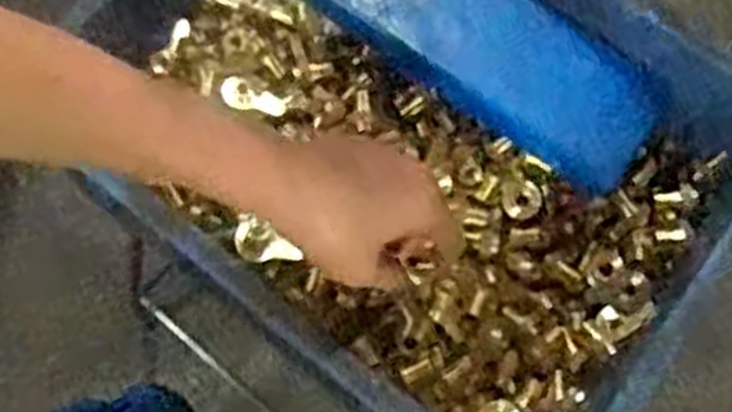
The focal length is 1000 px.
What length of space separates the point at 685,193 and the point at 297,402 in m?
0.74

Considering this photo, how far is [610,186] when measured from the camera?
2.211 feet

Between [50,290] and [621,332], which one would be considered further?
[50,290]

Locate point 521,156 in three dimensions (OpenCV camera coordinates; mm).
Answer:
(104, -34, 670)

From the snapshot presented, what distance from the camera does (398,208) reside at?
494 millimetres

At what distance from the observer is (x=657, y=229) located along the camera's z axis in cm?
65.9

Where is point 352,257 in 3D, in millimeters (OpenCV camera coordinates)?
(-7, 25, 501)

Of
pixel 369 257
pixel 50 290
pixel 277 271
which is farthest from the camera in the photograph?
pixel 50 290

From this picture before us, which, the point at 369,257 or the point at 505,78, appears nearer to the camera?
the point at 369,257

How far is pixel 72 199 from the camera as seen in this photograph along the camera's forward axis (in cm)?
133.8

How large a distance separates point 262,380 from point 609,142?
0.74 m

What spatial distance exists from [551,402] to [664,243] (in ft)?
0.42

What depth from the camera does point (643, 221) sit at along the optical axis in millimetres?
671

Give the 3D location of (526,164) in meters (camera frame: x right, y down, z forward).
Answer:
(0.107, -0.028, 0.669)

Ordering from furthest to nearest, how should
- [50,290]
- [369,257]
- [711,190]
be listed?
[50,290] > [711,190] > [369,257]

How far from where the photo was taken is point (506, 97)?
0.67 metres

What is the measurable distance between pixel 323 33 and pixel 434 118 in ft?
0.32

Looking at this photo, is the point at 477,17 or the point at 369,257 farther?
the point at 477,17

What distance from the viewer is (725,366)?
4.732 ft

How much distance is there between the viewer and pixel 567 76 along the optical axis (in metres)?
0.66

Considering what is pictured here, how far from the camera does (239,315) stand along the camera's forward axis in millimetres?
1264

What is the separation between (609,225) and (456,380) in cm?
15.3

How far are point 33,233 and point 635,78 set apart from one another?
3.059 ft
